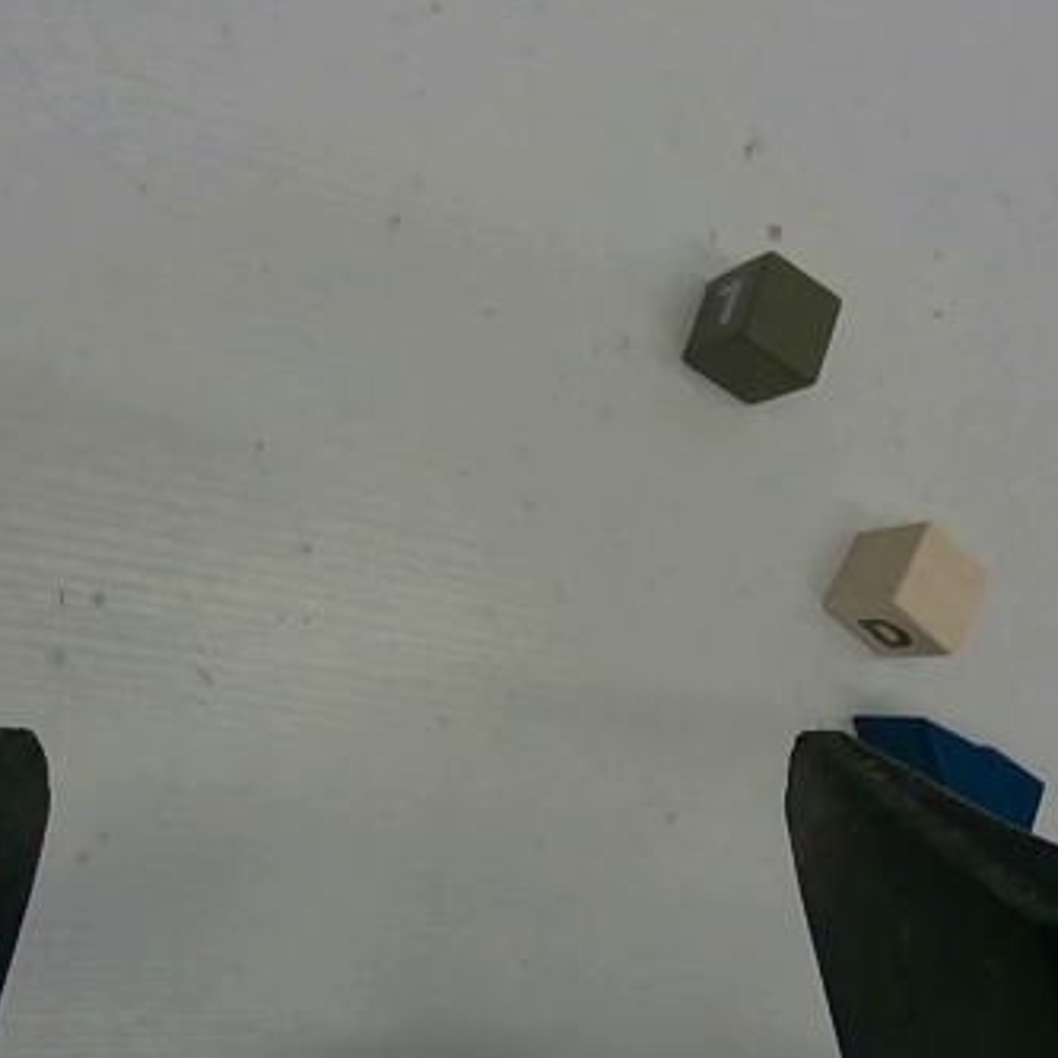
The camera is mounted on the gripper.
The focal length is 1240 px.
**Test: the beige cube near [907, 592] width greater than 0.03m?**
Yep

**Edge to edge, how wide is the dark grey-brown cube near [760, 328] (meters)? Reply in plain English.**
About 0.039m.

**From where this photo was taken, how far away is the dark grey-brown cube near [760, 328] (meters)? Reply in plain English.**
I'd say 0.347m.

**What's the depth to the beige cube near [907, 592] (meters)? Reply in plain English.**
Roughly 0.365m.

